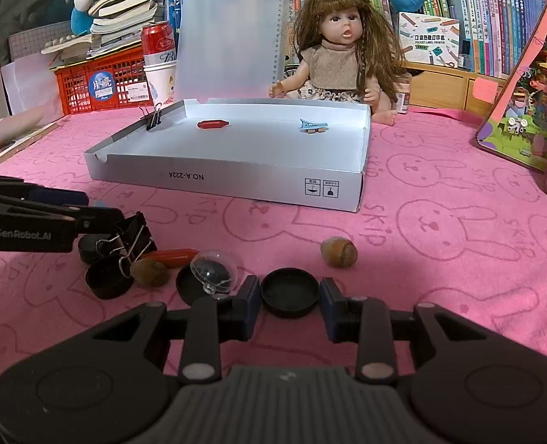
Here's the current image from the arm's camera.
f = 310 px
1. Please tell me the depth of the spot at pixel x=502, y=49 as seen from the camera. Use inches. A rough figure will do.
Around 16 inches.
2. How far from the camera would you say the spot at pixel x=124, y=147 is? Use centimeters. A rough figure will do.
Close to 36 centimeters.
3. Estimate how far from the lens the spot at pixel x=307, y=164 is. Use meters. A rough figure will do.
I'd say 0.31 meters.
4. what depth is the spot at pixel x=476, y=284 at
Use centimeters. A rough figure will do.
17 centimeters or so.
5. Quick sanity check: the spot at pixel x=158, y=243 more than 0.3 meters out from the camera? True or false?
False
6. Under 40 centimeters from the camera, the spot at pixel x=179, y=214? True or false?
True
